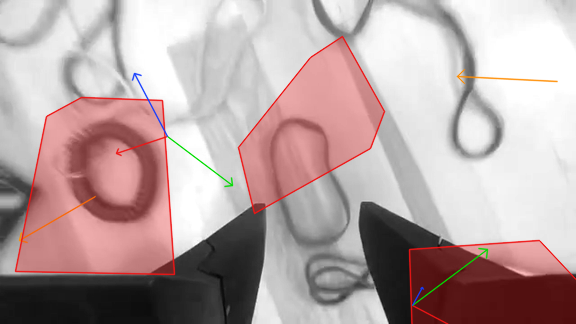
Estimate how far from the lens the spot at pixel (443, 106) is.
6.4 in
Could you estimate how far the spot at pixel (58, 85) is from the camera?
6.4 in
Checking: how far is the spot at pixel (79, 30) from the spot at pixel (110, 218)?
4.2 in
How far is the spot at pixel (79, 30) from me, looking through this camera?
6.4 in
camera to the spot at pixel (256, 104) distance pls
6.4 in
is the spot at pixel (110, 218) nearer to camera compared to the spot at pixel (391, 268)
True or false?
False
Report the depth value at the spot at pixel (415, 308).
2.7 in
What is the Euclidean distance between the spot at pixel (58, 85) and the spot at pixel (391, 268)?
7.6 in
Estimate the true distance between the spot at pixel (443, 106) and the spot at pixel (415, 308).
5.0 in
